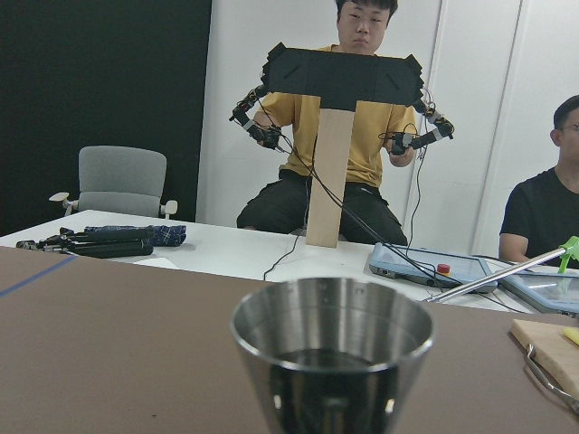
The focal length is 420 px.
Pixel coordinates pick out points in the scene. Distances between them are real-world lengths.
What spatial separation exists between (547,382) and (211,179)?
2.266 m

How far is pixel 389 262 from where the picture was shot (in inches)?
41.30

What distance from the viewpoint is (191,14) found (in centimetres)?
216.8

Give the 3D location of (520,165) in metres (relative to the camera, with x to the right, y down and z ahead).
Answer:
(1.319, -0.311, 2.404)

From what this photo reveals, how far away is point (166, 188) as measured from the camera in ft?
7.669

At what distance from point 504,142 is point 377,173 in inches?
45.04

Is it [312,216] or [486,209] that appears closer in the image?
[312,216]

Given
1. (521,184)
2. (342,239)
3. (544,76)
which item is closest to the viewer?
(342,239)

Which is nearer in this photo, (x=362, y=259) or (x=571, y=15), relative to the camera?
(x=362, y=259)

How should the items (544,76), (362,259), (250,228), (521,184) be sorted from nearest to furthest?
1. (362,259)
2. (250,228)
3. (521,184)
4. (544,76)

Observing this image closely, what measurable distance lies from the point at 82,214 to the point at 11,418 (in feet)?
3.524

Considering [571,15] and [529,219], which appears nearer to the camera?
[529,219]

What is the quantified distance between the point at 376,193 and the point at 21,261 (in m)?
1.281

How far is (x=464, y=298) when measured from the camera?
0.933 meters

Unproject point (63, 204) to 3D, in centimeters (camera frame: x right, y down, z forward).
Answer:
(-112.2, -7.2, 208.4)

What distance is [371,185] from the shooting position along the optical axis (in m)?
1.657

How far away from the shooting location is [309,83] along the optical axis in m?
1.150

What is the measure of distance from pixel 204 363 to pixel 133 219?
3.263 feet

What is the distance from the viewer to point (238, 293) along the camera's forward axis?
585 millimetres

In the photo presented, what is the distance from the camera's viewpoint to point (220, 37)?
2.356 meters

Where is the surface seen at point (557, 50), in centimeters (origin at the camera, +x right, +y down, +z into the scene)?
(145.5, -92.1, 227.3)

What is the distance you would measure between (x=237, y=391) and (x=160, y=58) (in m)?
2.178

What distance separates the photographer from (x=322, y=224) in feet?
4.024
